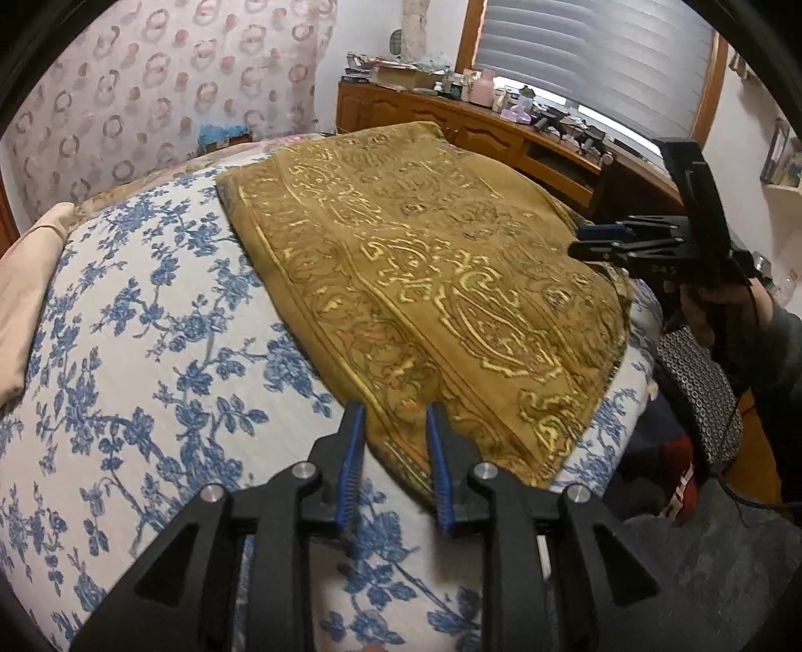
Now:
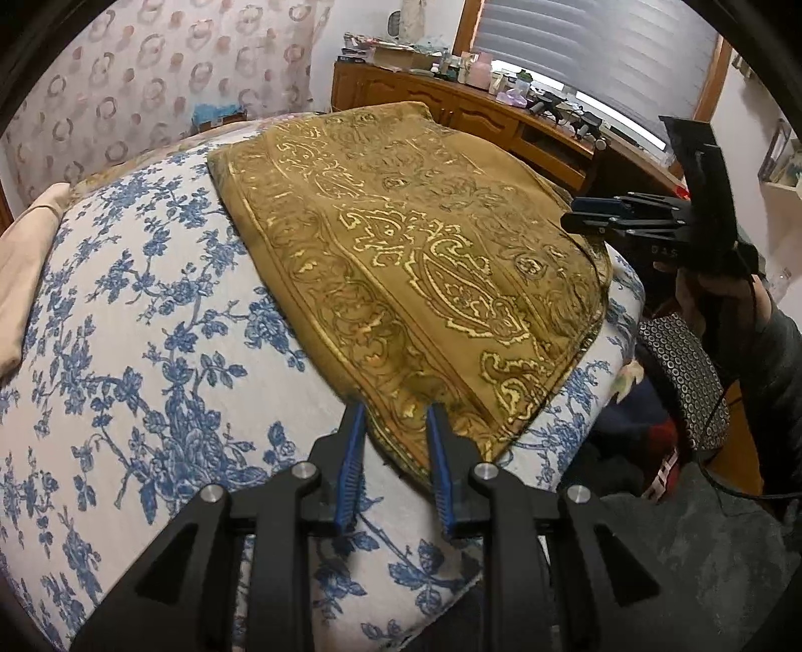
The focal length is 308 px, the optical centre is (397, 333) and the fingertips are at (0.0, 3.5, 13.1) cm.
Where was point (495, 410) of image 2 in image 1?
[536, 449]
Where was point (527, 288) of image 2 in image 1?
[557, 321]
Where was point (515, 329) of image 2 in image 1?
[548, 364]
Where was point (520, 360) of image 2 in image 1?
[556, 396]
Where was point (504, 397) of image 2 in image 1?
[543, 436]
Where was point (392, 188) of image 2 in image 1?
[410, 215]
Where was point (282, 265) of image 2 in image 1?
[303, 302]
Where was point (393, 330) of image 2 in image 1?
[426, 373]
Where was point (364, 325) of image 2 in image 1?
[396, 368]
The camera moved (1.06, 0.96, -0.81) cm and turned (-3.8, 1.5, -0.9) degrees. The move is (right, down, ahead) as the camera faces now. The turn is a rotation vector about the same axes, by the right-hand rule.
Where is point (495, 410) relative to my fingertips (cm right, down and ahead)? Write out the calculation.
In image 1: (536, 449)
Lens distortion: too large to triangulate
Depth by eye ≈ 13.3 cm
Right of the camera ≈ 4.5 cm
Down from the camera ≈ 3.5 cm
Offset = (right, down, depth) - fingertips = (4.5, 3.5, 13.3) - (0.0, 3.5, 13.1) = (4.5, 0.0, 0.2) cm
Is that point where the fingertips would close? maybe
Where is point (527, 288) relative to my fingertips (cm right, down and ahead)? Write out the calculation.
In image 1: (557, 321)
Lens distortion: too large to triangulate
Depth by eye ≈ 16.8 cm
Right of the camera ≈ 7.6 cm
Down from the camera ≈ -2.6 cm
Offset = (right, down, depth) - fingertips = (7.6, -2.6, 16.8) - (0.0, 3.5, 13.1) = (7.6, -6.1, 3.7) cm
Is that point where the fingertips would close? no
